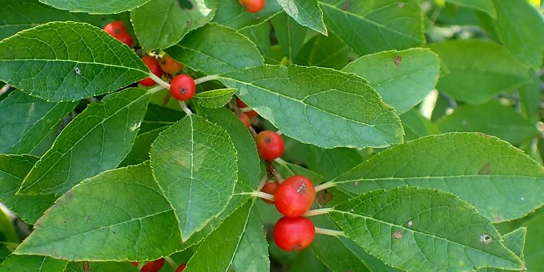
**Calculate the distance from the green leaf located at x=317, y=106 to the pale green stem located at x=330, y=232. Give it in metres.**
0.03 m

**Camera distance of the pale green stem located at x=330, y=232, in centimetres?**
18 cm

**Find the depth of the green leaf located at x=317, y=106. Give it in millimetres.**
168 mm

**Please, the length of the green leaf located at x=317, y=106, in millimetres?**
35 mm

